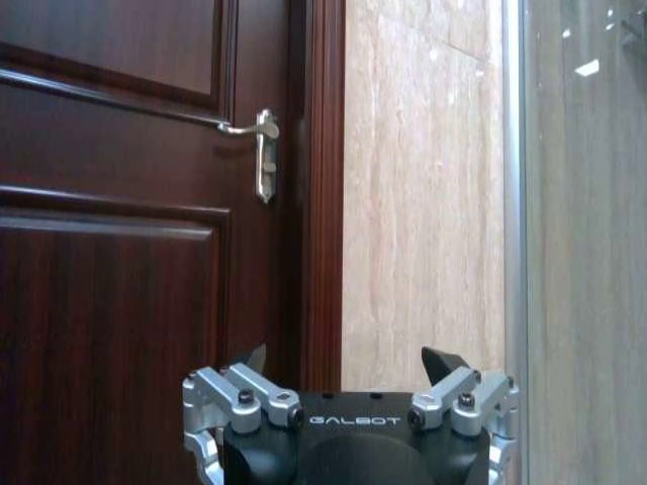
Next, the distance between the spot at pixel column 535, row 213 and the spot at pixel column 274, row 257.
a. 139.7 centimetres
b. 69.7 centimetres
b. 69.7 centimetres

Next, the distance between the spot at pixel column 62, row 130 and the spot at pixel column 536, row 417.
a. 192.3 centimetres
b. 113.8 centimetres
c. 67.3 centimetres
b. 113.8 centimetres

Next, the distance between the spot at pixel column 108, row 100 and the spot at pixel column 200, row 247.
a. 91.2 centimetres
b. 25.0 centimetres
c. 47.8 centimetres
b. 25.0 centimetres

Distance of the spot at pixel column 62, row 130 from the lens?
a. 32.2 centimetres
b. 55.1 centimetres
b. 55.1 centimetres

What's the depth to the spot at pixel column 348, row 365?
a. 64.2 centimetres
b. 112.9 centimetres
a. 64.2 centimetres

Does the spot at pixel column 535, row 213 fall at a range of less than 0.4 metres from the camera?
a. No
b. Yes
a. No

